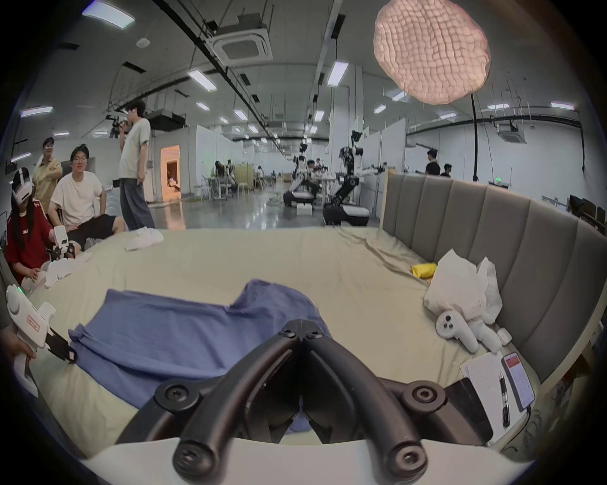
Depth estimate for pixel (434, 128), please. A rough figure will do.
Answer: 5.0 meters
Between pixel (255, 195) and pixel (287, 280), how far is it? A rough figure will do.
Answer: 5.6 meters
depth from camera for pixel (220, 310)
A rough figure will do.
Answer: 0.4 meters
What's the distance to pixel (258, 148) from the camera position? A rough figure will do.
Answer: 6.5 meters
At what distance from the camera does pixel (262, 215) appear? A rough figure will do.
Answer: 3.4 meters
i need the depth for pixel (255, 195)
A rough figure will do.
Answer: 5.6 meters
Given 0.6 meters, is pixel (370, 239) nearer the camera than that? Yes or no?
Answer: No
